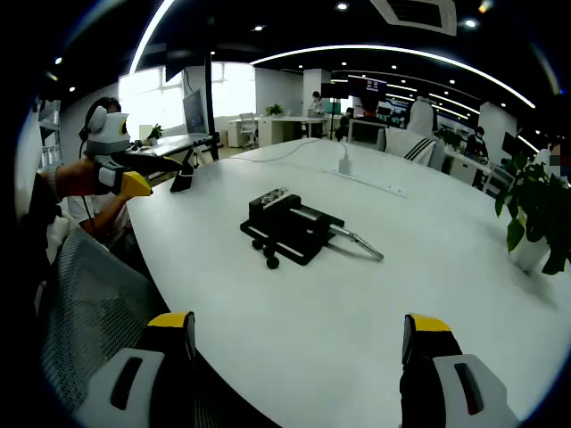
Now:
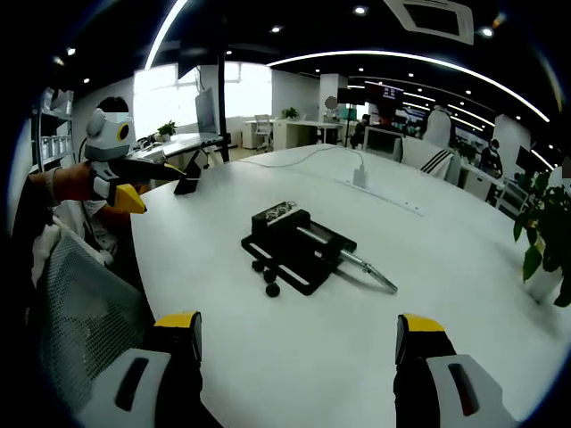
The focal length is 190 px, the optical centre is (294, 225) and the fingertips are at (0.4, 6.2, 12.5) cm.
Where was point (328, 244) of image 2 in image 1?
[318, 220]
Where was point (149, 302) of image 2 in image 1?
[157, 286]
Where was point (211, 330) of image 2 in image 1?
[213, 310]
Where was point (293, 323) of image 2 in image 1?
[292, 289]
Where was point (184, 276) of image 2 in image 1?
[187, 260]
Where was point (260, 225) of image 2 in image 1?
[256, 209]
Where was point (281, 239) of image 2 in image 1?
[276, 220]
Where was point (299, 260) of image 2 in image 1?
[293, 237]
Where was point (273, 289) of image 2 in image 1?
[272, 262]
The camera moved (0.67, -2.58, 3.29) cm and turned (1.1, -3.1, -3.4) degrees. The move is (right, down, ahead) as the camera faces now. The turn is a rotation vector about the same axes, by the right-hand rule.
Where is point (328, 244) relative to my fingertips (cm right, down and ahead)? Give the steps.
In image 1: (318, 220)
Lens distortion: small
Corrected for the turn = (318, 220) rotated by (-1.1, 3.1, 3.4) degrees = (329, 225)
Disparity in y = 225 - 244 = -19 px
Pixels from centre = 225 - 225 = 0 px
Depth = (focal length × move down - pixels from centre × move ahead) / disparity = (190 × (-2.58) - 0 × 3.29) / (-19) = (-490.2 - 0) / (-19) = -490.2 / (-19) = 25.8 cm
Right of the camera = (x - centre x) × depth / focal length = (328 - 294) × 25.8 / 190 = 4.6 cm
Down from the camera = (y - centre y) × depth / focal length = (244 - 225) × 25.8 / 190 = 2.6 cm
Offset = (right, down, depth) - fingertips = (4.6, 2.6, 25.8) - (0.4, 6.2, 12.5) = (4.2, -3.6, 13.3) cm
Between the fingers? no
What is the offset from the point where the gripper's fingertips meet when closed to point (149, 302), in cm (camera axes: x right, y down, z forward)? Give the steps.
In image 1: (157, 286)
Lens distortion: too large to triangulate
Estimated depth ≈ 19.7 cm
Right of the camera ≈ -20.9 cm
Down from the camera ≈ 11.1 cm
Offset = (right, down, depth) - fingertips = (-20.9, 11.1, 19.7) - (0.4, 6.2, 12.5) = (-21.3, 4.9, 7.2) cm
Between the fingers? no
